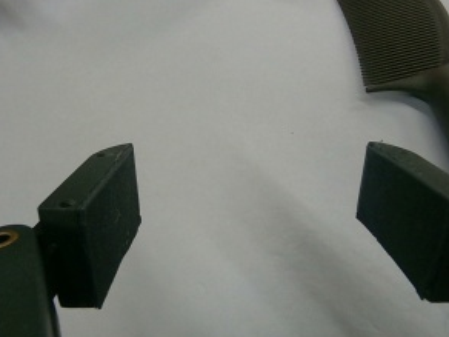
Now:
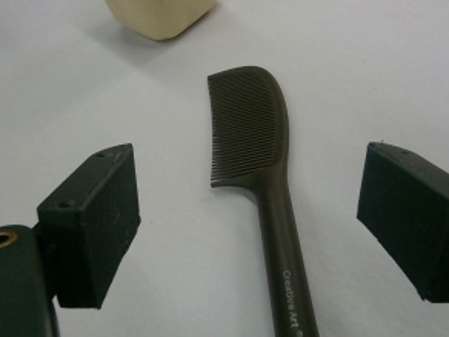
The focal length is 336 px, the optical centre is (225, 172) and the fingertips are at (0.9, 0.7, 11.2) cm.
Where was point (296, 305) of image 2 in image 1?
out of view
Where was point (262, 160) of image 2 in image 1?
[427, 62]
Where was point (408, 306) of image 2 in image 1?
out of view
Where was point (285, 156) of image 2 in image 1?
out of view
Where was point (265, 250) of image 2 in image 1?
out of view
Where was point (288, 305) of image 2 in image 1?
out of view
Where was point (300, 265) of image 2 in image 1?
out of view
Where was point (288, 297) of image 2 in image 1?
out of view
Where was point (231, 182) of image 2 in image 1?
[391, 86]
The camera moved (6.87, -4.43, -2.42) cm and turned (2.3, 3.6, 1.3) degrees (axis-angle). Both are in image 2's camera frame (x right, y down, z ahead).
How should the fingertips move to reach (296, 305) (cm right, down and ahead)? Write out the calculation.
In image 1: out of view, so can't triangulate
Depth by eye ≈ 14.3 cm
Right of the camera = (x − centre x) × depth ÷ focal length = (296 − 225) × 14.3 ÷ 336 = 3.0 cm
Down from the camera = (y − centre y) × depth ÷ focal length = (305 − 172) × 14.3 ÷ 336 = 5.7 cm
Offset = (right, down, depth) − fingertips = (3.0, 5.7, 14.3) − (0.9, 0.7, 11.2) = (2.1, 5.0, 3.1) cm
Between the fingers? no
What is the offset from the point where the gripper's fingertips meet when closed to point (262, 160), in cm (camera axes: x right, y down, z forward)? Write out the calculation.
In image 1: (427, 62)
Lens distortion: small
Without the rotation = (427, 62) rotated by (-2.3, -3.6, -1.3) degrees = (395, 76)
Disparity in x = 395 − 262 = 133 px
Pixels from centre = 395 − 225 = 170 px
Depth = (focal length × move right − pixels from centre × move ahead) ÷ disparity = (336 × 6.87 − 170 × (-2.42)) ÷ 133 = (2308.32 − (-411.4)) ÷ 133 = 2719.72 ÷ 133 = 20.4 cm
Right of the camera = (x − centre x) × depth ÷ focal length = (262 − 225) × 20.4 ÷ 336 = 2.2 cm
Down from the camera = (y − centre y) × depth ÷ focal length = (160 − 172) × 20.4 ÷ 336 = -0.7 cm
Offset = (right, down, depth) − fingertips = (2.2, -0.7, 20.4) − (0.9, 0.7, 11.2) = (1.3, -1.4, 9.2) cm
Between the fingers? no
